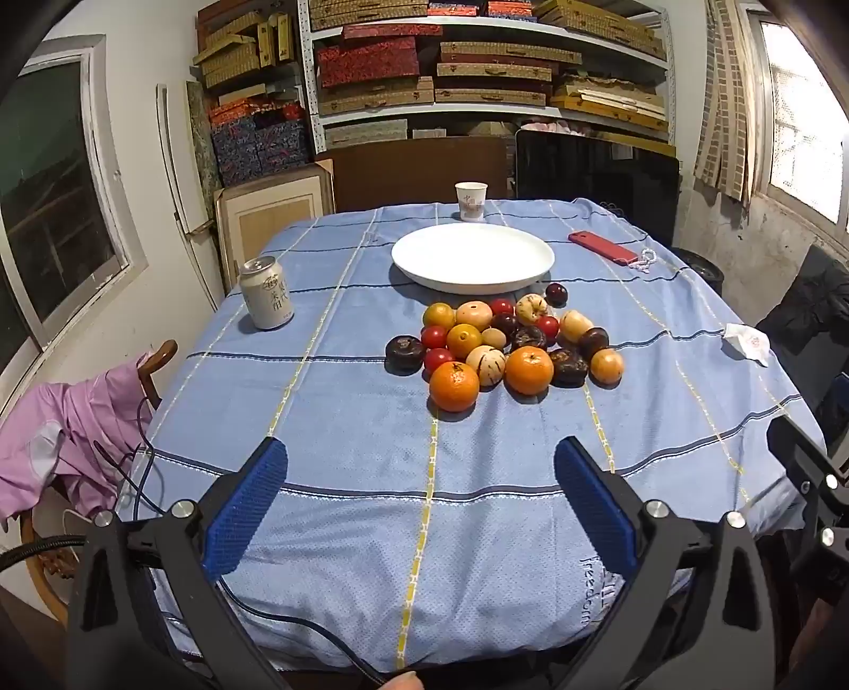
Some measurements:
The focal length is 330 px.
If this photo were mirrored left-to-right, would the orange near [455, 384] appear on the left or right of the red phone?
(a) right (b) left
a
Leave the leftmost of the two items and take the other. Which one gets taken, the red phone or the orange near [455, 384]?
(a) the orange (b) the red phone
b
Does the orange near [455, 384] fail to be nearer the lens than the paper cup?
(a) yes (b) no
b
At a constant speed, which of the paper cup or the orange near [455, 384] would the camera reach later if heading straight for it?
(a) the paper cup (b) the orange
a
